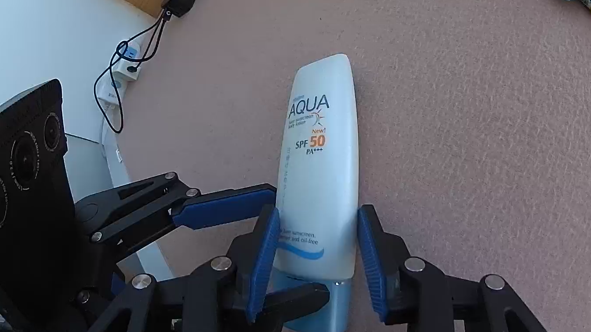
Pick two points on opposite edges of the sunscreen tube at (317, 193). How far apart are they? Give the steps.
Actual size ≈ 3.8 cm
Endpoints: (276, 191), (358, 196)
Size in the image = sqrt((358 - 276)^2 + (196 - 191)^2) = 82 px
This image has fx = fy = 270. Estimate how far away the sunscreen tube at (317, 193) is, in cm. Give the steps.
Depth = focal length * actual size / size in the image = 270 * 3.8 / 82 = 12.5 cm
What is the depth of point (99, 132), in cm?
41.0
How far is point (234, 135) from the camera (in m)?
0.203
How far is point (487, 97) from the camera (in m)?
0.114
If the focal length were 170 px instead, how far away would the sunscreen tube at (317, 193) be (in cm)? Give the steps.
Depth = focal length * actual size / size in the image = 170 * 3.8 / 82 = 7.9 cm
